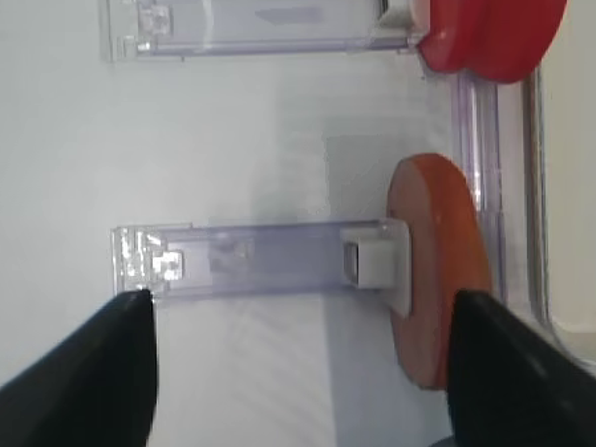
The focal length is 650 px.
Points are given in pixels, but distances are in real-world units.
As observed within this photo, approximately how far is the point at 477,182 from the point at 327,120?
0.080m

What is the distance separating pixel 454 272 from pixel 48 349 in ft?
0.639

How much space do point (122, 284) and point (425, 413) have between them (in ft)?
0.522

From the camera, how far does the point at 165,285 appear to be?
0.313 m

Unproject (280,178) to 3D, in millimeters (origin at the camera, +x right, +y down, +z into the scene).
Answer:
(-8, -22, 313)

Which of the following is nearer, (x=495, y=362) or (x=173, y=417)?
(x=495, y=362)

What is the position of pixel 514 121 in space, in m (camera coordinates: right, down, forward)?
(0.107, -0.050, 0.318)

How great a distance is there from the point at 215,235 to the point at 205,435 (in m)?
0.095

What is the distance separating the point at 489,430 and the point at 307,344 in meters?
0.222

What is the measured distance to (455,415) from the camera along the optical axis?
0.385 ft

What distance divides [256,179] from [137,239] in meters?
0.063

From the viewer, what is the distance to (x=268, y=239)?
0.315 metres

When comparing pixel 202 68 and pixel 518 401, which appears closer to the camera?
pixel 518 401

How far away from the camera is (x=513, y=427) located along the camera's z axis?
92 millimetres

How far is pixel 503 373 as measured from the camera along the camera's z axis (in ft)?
0.309

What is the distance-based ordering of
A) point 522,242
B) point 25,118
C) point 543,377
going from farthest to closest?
point 522,242 > point 25,118 > point 543,377

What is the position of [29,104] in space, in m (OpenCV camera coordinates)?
(-0.125, -0.056, 0.301)

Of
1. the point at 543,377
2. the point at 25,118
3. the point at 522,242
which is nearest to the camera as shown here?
the point at 543,377

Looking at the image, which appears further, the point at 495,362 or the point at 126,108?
the point at 126,108

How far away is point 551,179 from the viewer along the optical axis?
324mm

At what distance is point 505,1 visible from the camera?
248 millimetres

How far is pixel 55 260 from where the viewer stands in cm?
30.8

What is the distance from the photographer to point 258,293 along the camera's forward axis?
1.039 ft
